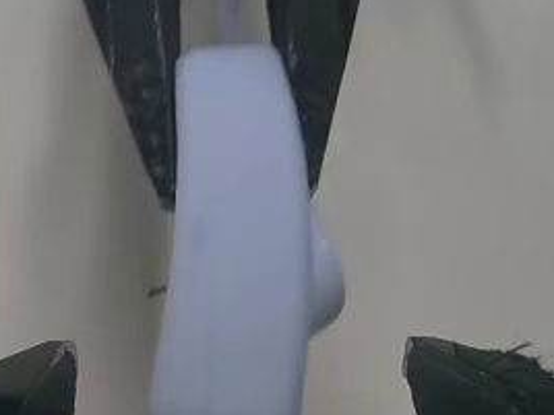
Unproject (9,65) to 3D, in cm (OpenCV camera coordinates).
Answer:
(-8.6, -4.6, 26.0)

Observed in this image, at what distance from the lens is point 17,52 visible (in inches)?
10.37

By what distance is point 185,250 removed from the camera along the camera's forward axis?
0.264ft

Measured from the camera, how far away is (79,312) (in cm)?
19.6

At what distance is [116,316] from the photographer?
19.4cm

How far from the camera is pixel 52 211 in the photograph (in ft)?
0.716

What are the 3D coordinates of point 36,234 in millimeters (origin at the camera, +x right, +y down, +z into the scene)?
(-65, 7, 214)

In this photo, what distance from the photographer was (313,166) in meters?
0.103

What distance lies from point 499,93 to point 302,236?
16.5 cm

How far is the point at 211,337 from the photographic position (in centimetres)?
7.4

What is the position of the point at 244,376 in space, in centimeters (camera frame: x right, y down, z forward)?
(-0.3, 1.5, 7.2)

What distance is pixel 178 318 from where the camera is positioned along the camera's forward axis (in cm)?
7.7

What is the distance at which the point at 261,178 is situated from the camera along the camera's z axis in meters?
0.086

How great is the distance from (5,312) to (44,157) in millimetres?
52

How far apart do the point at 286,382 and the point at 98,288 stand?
5.40 inches

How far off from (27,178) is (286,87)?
0.483 ft

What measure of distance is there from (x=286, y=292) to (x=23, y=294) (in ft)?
0.467
